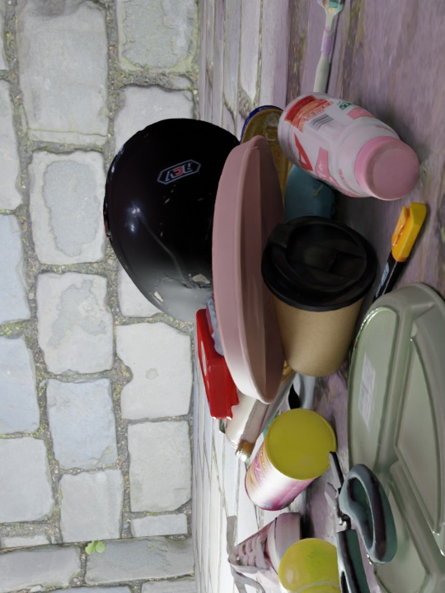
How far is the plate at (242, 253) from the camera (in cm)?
65.6
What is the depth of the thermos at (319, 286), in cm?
64.3
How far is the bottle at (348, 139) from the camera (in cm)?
57.9
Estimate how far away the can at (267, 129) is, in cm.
91.9
